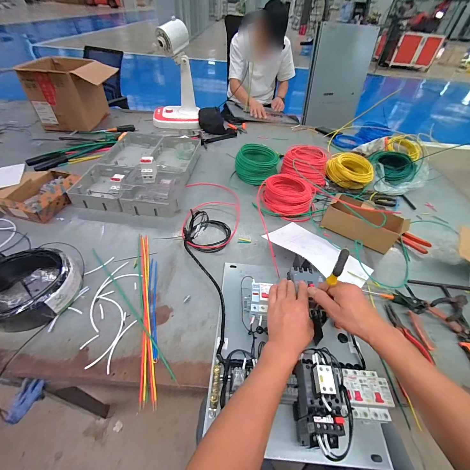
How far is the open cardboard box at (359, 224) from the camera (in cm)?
79.9
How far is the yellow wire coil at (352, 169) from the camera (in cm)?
102.4
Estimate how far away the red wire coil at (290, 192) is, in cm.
90.2
